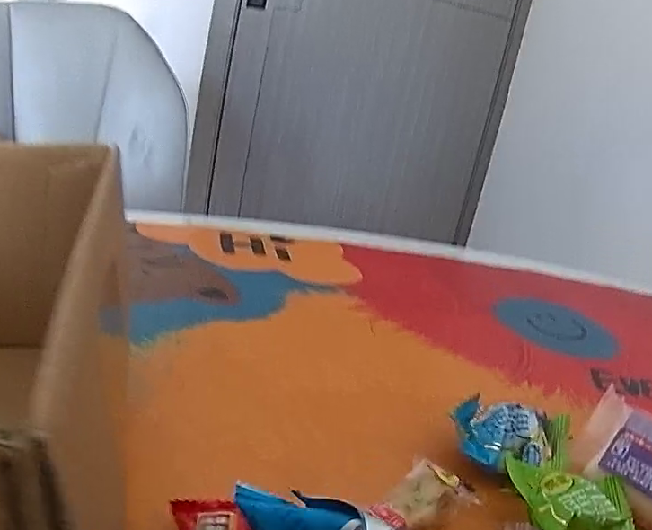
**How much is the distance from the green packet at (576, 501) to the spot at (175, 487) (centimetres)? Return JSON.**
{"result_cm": 14.5}

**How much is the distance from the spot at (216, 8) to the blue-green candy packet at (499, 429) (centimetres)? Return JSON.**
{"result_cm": 167.1}

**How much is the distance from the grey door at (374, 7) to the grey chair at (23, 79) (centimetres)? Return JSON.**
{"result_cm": 117.3}

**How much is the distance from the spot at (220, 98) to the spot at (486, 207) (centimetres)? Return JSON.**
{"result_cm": 82.2}

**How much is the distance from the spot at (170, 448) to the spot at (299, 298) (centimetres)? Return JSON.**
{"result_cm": 16.6}

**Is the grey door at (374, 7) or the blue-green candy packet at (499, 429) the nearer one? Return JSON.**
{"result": "blue-green candy packet"}

